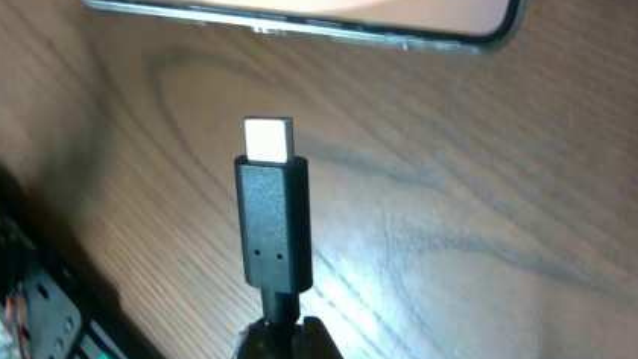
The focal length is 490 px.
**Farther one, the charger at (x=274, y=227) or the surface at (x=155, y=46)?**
The surface at (x=155, y=46).

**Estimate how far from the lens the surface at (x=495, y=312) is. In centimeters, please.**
24.7 centimeters.

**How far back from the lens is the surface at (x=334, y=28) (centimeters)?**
7.5 centimeters.

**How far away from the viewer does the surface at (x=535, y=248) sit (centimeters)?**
24.0 centimeters.

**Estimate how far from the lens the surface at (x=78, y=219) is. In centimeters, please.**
37.3 centimeters.

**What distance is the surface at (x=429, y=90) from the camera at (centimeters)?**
26.1 centimeters.

